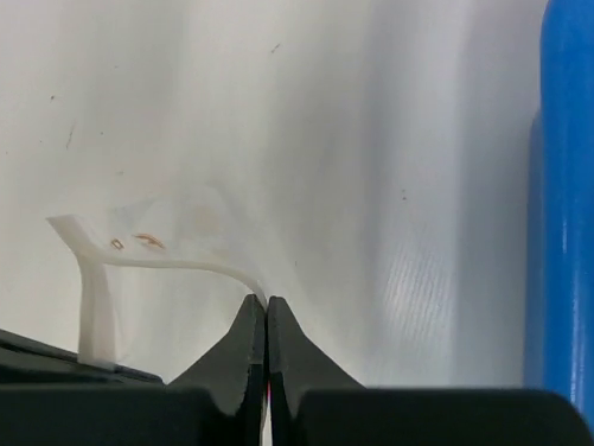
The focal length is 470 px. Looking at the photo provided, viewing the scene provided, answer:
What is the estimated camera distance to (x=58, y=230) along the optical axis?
31.7 cm

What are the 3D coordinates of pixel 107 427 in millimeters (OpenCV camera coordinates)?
(-13, 14, 31)

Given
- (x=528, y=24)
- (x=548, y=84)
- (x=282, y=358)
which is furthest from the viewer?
(x=528, y=24)

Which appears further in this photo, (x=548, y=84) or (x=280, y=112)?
(x=280, y=112)

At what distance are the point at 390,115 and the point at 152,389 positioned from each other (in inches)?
10.70

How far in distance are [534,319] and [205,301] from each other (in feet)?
0.64

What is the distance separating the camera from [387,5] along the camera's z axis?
11.32 inches

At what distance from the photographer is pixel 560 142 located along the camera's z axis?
0.15 metres

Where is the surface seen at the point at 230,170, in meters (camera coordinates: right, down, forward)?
(-0.043, -0.034, 0.300)

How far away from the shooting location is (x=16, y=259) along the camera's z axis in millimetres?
323

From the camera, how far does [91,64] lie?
31.7cm

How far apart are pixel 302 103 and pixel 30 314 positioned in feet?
0.80

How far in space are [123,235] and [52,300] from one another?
0.07 m

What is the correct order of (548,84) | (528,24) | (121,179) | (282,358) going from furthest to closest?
(121,179)
(528,24)
(548,84)
(282,358)

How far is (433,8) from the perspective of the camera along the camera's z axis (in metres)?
0.28

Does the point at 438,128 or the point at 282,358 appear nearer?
the point at 282,358

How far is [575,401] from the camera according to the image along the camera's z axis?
15.0cm

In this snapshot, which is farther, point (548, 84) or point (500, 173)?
point (500, 173)

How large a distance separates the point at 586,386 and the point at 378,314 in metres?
0.14

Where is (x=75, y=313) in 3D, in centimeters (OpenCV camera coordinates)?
(-15.6, 6.4, 31.6)

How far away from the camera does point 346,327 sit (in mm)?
287

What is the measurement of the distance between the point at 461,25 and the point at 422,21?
0.02 metres

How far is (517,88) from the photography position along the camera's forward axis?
0.27 metres
